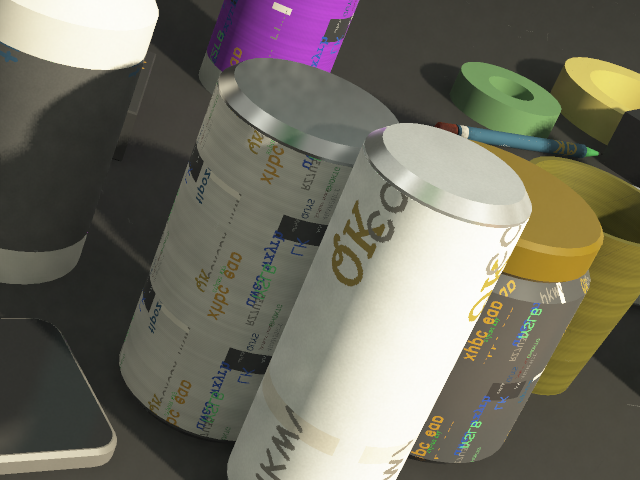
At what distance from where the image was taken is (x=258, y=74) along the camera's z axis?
42.2 cm

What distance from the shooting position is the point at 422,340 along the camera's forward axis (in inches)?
14.84

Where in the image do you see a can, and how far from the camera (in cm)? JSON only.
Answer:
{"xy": [383, 308], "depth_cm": 37.2}

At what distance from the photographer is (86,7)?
17.33 inches

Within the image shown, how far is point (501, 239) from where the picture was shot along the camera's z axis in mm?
366

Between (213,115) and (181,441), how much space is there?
115 mm

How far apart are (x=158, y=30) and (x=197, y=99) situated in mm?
84

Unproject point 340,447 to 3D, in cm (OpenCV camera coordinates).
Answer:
(0.6, 6.3, 39.5)

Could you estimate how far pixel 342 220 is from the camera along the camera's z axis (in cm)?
37.8

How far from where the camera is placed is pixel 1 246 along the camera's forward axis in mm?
479

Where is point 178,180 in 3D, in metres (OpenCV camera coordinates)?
(-0.066, -0.028, 0.609)

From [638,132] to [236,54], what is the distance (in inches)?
11.03

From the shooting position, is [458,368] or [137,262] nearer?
[458,368]

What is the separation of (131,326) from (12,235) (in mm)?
60

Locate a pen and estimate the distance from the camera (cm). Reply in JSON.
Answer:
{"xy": [519, 141], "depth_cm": 80.1}

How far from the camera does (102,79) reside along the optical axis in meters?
0.456

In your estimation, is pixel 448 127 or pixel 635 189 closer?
pixel 635 189

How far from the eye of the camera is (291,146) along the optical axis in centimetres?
39.4

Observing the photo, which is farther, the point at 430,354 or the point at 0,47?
the point at 0,47
